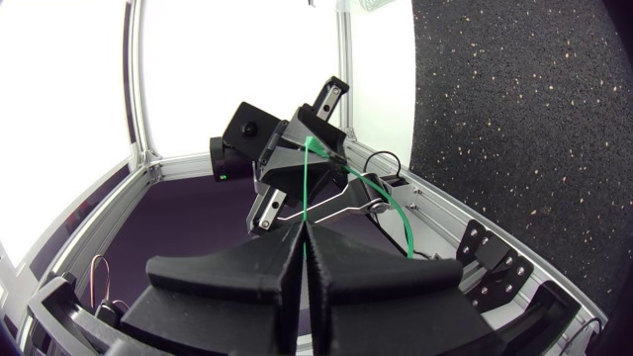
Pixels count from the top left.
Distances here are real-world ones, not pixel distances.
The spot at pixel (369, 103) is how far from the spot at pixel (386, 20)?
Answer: Around 27.2cm.
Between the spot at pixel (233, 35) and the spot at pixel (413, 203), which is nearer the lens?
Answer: The nearer one is the spot at pixel (413, 203).
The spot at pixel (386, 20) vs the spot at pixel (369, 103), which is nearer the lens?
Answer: The nearer one is the spot at pixel (386, 20).
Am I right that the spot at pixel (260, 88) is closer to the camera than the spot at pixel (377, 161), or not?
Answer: no
